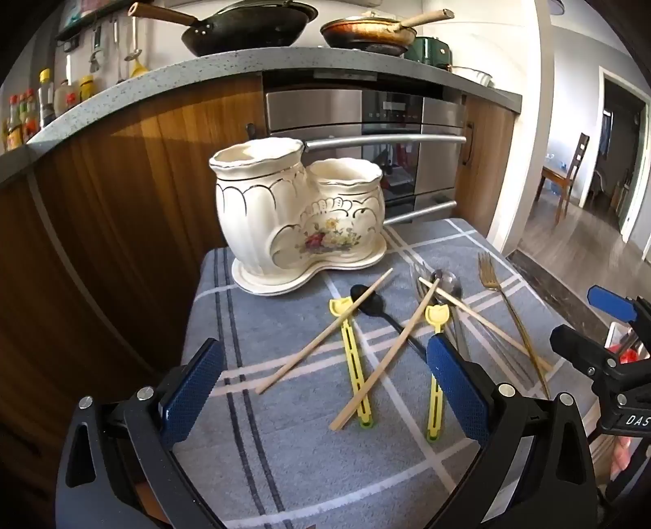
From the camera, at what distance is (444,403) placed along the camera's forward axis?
171 millimetres

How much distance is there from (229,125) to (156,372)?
672mm

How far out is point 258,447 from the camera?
15.1 centimetres

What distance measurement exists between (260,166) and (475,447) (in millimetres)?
281

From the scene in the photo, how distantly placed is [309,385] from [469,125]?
83.9cm

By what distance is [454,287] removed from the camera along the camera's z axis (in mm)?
265

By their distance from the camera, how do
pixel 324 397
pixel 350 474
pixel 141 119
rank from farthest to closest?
pixel 141 119, pixel 324 397, pixel 350 474

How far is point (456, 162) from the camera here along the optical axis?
2.211ft

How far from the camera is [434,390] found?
0.592ft

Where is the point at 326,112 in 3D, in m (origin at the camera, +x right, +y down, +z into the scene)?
(0.001, -0.305, 0.423)

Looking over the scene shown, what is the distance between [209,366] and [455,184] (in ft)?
2.865

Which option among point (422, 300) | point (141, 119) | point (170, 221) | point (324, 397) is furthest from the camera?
point (170, 221)

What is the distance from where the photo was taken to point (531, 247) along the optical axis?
119.7cm

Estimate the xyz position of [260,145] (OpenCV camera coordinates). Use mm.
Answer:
(-67, -126, 227)

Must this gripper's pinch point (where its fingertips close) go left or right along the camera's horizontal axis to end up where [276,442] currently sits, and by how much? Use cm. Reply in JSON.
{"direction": "left", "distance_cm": 3.7}

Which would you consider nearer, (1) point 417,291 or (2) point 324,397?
(2) point 324,397

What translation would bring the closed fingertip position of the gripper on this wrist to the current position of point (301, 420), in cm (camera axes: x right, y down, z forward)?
(-1.9, 8.4, 4.0)

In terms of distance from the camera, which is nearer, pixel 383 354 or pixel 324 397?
pixel 324 397

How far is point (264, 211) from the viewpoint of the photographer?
0.646 feet

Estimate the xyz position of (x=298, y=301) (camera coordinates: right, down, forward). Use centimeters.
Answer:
(-2.9, 3.5, 26.9)

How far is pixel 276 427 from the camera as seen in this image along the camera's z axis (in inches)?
6.50

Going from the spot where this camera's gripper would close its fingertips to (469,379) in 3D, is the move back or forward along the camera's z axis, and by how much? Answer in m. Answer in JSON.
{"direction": "back", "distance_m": 0.058}

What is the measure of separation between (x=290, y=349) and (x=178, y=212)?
345 mm

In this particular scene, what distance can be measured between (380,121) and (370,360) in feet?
1.651

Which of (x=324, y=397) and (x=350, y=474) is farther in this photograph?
(x=324, y=397)

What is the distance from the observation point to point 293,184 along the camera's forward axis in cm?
20.1

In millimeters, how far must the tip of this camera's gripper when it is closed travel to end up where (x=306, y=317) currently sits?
124
